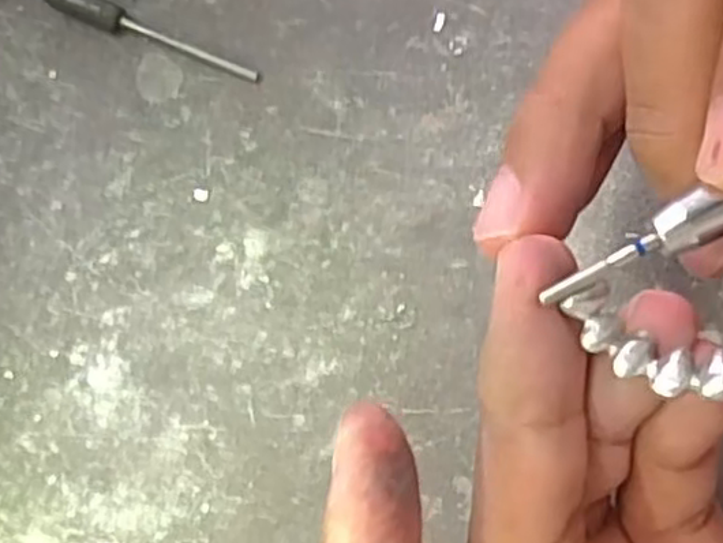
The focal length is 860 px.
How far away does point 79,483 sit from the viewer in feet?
0.58

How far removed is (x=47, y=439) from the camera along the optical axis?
18.0 cm

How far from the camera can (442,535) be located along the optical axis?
0.565ft

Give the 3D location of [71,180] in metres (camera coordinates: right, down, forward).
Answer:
(-0.064, -0.020, 0.191)

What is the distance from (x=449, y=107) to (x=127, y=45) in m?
0.07

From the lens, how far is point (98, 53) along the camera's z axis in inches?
7.74

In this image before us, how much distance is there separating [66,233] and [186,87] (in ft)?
0.14

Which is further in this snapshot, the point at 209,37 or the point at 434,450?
the point at 209,37

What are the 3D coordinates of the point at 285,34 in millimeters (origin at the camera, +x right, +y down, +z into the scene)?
(-17, -54, 195)

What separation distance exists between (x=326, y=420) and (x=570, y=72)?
0.09m

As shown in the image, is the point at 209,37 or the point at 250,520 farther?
the point at 209,37

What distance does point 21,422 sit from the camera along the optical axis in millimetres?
181

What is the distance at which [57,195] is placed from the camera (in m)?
0.19

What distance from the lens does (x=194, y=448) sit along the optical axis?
178 millimetres

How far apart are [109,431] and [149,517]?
19 millimetres

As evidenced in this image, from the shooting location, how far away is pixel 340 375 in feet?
0.59

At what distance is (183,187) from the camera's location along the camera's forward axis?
0.19 metres

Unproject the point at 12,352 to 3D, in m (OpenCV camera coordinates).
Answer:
(-0.073, 0.017, 0.184)

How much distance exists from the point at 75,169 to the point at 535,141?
10.9cm

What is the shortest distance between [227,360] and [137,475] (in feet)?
0.10
